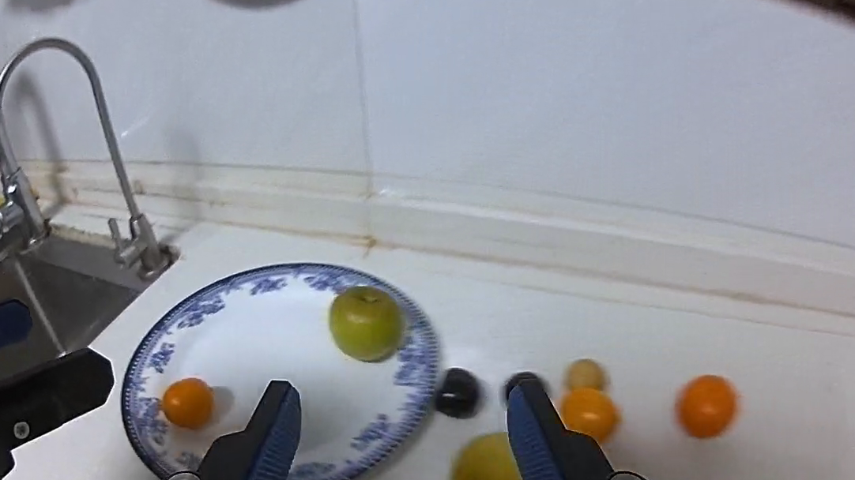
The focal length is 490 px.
**Question:** If the arm adds an item to the left end of the row formed by the larger green fruit at column 367, row 324 and the orange at column 706, row 402, which one does it go next to, the larger green fruit at column 367, row 324 or the orange at column 706, row 402?
**Answer:** the larger green fruit

**Question:** Counting pixel columns from the left edge, does the larger green fruit at column 367, row 324 sit in a lower-numbered column than the orange at column 706, row 402?
**Answer:** yes

